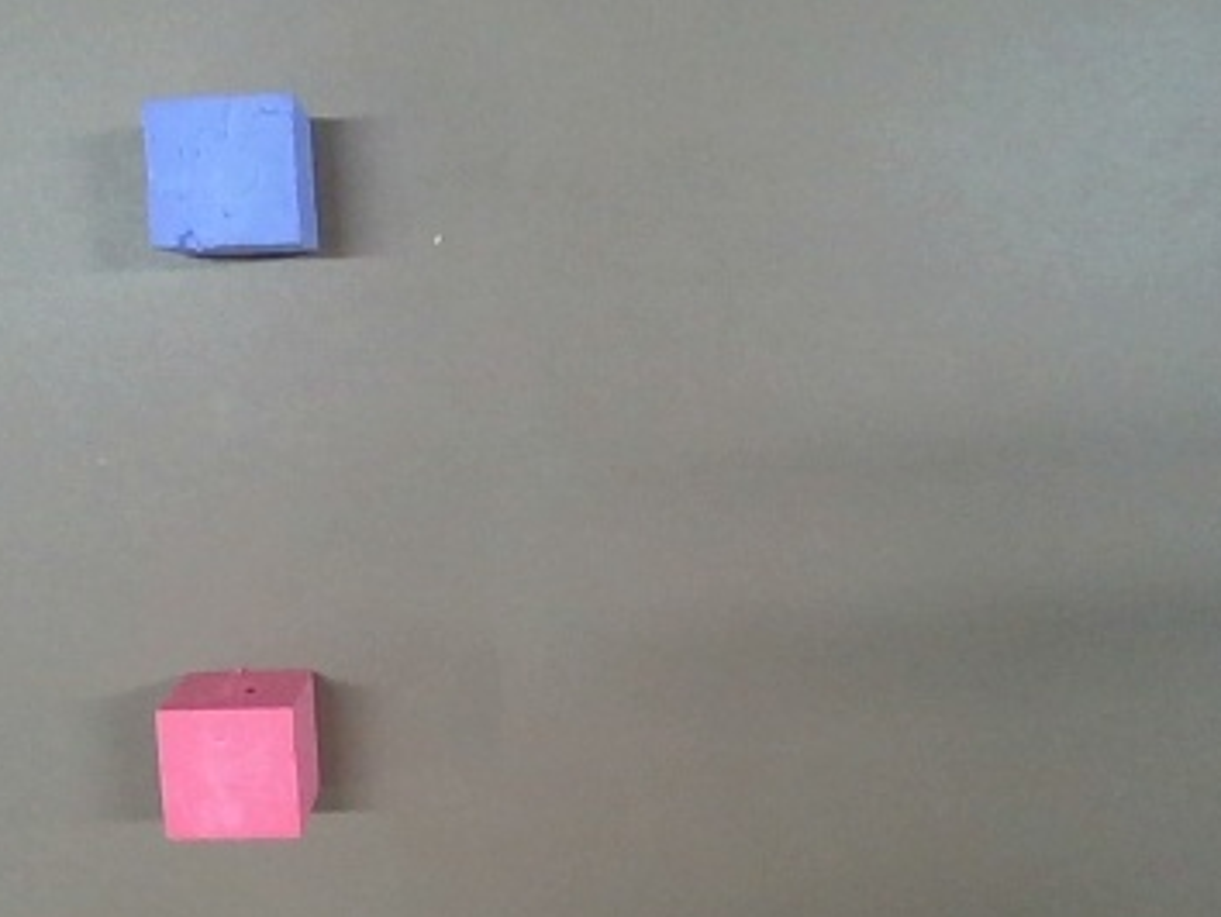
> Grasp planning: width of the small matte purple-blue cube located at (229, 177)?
6.7cm.
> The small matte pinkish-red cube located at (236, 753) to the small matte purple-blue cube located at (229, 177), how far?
24.0cm.
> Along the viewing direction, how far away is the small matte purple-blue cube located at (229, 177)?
53.4cm.
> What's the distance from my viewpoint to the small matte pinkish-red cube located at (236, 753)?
57.5cm.
